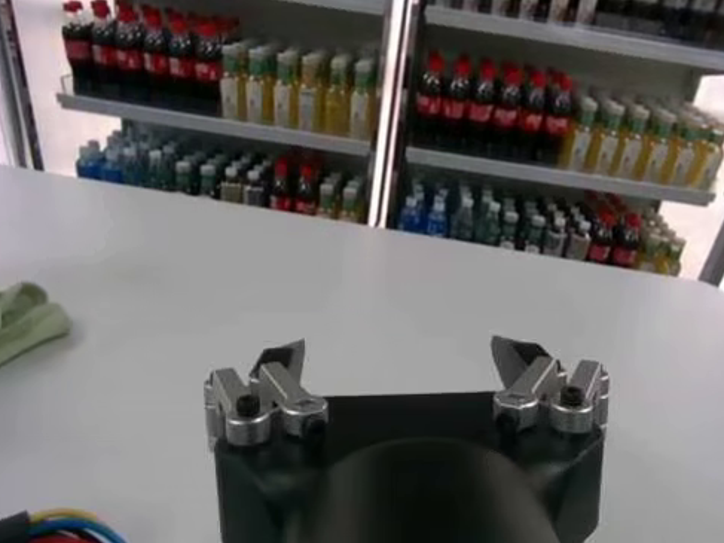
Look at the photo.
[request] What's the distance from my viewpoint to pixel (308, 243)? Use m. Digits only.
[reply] 0.59
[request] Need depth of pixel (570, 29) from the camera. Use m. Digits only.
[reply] 1.21
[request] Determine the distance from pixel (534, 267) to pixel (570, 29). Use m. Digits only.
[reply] 0.92
